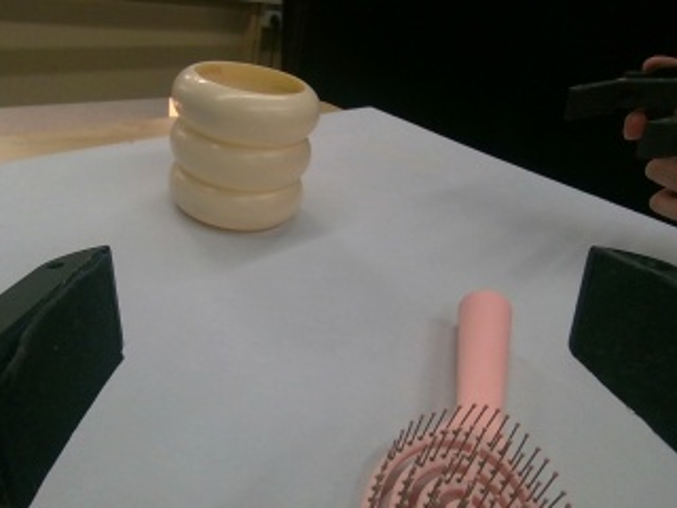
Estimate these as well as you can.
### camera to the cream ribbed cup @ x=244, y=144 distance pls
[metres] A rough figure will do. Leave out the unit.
0.29

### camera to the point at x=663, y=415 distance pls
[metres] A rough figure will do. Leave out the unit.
0.08

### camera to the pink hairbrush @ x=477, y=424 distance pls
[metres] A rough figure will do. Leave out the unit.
0.20

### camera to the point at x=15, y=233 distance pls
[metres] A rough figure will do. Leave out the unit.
0.27

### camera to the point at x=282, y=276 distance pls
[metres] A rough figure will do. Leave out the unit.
0.30

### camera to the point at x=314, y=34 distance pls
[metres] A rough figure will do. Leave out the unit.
1.48

